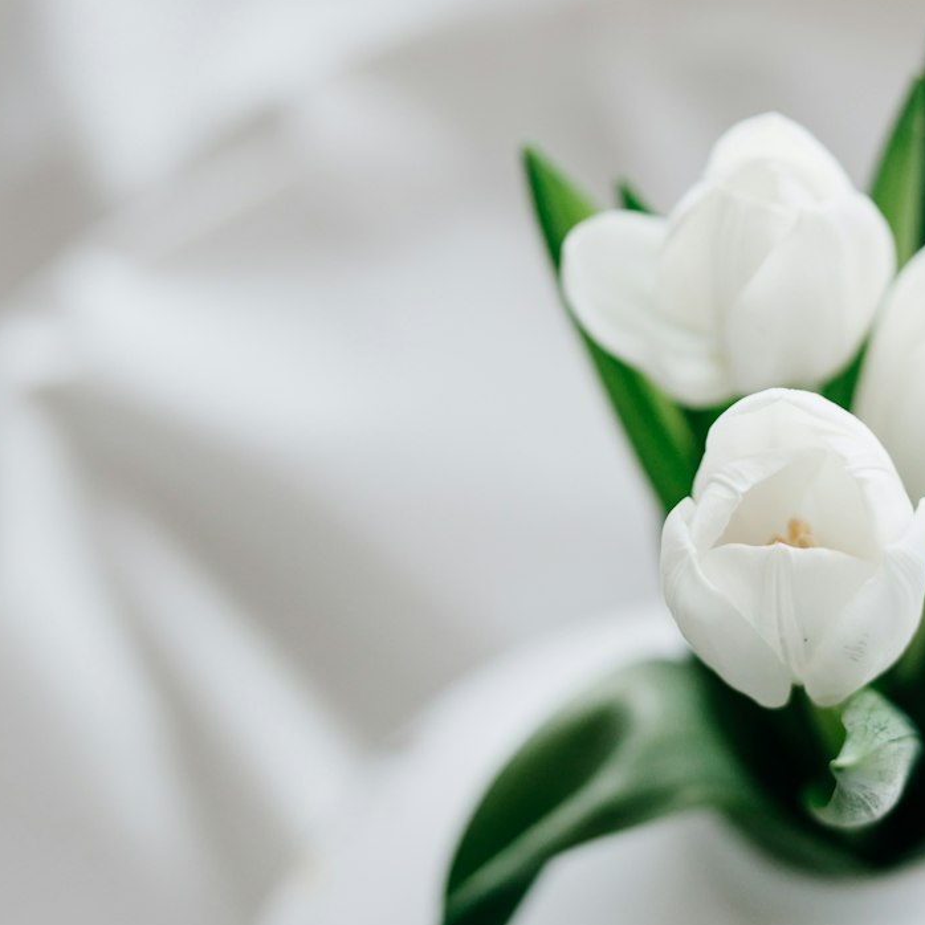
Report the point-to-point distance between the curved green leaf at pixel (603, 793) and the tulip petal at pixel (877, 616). 3.2in
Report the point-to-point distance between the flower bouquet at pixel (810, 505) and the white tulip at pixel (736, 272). 1.8in
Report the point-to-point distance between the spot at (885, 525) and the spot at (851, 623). 0.6in
